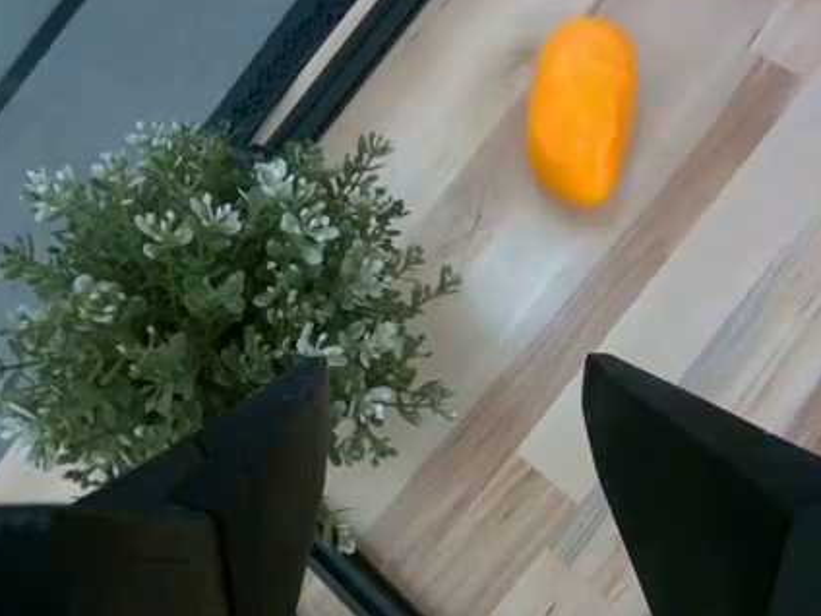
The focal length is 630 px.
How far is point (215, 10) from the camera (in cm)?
155.5
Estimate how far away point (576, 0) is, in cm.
40.2
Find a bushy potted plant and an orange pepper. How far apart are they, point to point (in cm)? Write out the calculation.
Bushy potted plant: at (221, 268), depth: about 21.7 cm
Orange pepper: at (581, 97), depth: about 33.8 cm
Gap across the image: about 18.6 cm
Depth gap = 33.8 - 21.7 = 12.1 cm
Distance = sqrt(gap across the image^2 + depth gap^2) = sqrt(18.6^2 + 12.1^2) = 22.2 cm
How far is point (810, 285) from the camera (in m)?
0.335
